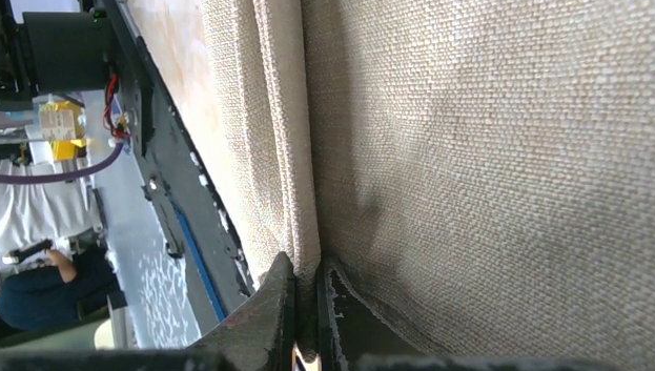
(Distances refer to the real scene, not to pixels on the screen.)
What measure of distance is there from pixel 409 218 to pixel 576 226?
42 millimetres

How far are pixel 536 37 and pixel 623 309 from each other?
0.155ft

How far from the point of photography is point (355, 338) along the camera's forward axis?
0.081 m

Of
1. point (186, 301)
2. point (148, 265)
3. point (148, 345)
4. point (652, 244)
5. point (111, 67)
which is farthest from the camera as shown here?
point (148, 345)

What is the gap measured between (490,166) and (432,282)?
1.39 inches

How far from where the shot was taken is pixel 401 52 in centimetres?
10.6

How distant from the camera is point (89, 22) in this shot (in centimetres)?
36.0

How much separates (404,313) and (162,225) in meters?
0.268

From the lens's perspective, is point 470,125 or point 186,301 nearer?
point 470,125

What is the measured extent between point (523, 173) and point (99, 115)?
63.6 centimetres

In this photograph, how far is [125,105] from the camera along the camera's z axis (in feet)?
1.225

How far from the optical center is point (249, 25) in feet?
0.450

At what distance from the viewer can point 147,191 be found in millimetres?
376

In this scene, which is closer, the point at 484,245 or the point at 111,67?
the point at 484,245

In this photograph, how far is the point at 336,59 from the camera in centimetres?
12.8

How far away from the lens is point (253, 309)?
9.4cm

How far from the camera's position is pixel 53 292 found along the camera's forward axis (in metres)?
2.489

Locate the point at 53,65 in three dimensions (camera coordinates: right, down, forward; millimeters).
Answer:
(-212, -92, 348)

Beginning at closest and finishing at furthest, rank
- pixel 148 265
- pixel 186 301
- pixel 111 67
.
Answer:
pixel 186 301 < pixel 111 67 < pixel 148 265

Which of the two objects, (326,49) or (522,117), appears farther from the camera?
(326,49)

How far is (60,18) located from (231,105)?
0.281m

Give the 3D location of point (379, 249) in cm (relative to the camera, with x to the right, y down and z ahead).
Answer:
(1.4, 1.8, 12.7)

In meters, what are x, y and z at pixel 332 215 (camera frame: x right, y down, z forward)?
(0.002, 0.010, 0.144)
